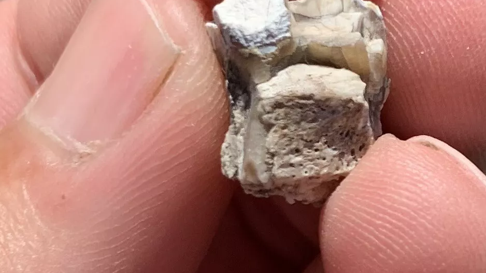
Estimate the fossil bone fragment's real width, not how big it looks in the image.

13 mm

